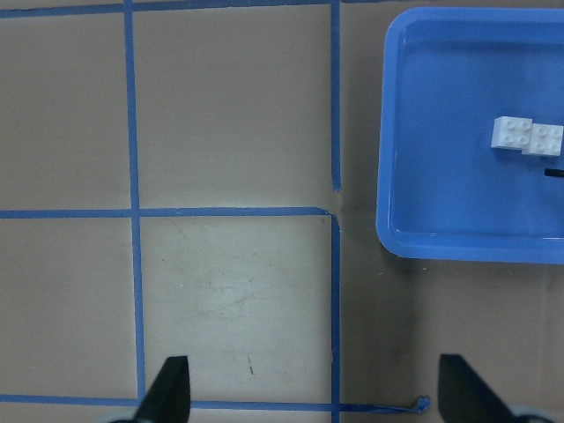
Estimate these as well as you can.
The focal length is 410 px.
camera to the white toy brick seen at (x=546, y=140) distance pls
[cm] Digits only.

43.9

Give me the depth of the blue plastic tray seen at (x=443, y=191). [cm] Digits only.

47.0

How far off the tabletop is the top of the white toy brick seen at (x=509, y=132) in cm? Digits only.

2.4

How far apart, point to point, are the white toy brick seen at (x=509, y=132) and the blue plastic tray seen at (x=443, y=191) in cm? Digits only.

9.1

